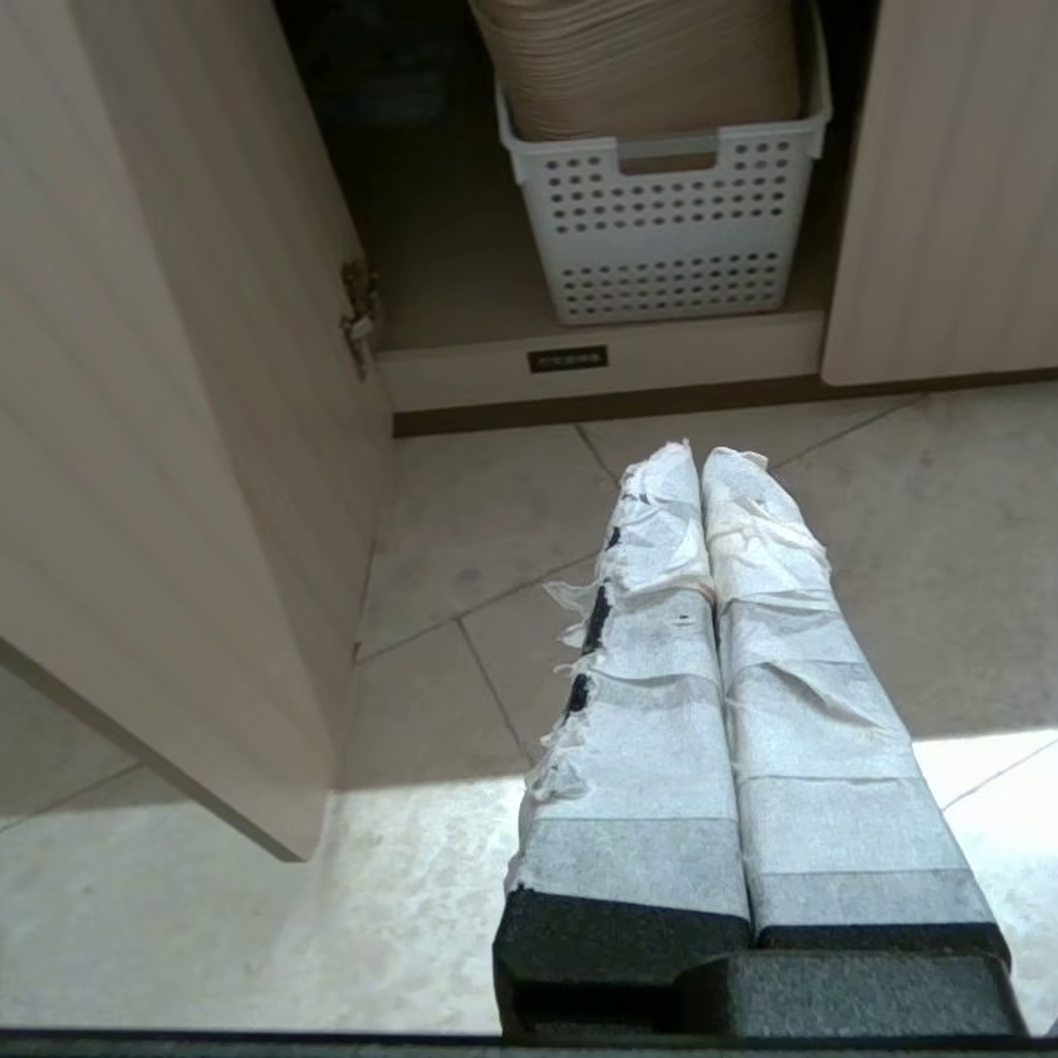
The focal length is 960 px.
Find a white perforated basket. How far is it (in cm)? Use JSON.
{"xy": [666, 244], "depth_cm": 81.4}
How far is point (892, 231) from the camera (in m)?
0.724
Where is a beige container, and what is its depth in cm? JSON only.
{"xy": [620, 68], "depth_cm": 70.1}
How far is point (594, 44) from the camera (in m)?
0.681
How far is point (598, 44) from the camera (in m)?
0.682
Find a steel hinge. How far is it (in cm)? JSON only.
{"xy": [359, 276], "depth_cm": 79.7}
